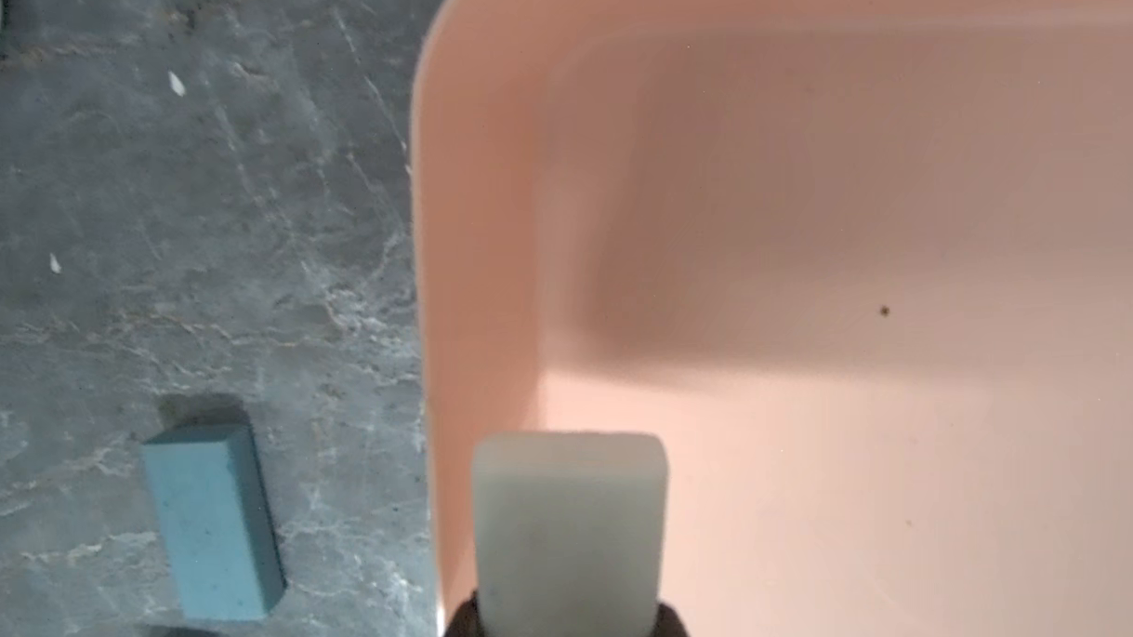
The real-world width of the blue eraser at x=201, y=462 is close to 2.7 cm.
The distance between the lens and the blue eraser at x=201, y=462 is 14.9 cm.
